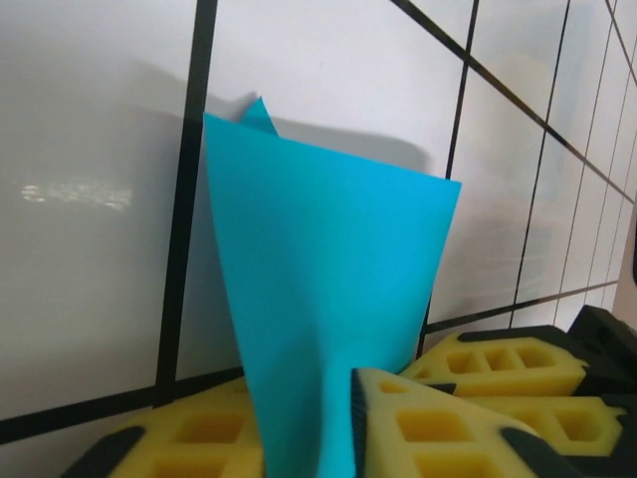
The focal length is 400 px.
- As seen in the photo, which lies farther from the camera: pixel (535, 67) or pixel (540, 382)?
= pixel (535, 67)
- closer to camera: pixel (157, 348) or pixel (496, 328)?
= pixel (157, 348)
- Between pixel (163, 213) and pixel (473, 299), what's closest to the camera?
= pixel (163, 213)
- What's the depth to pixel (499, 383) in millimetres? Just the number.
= 121
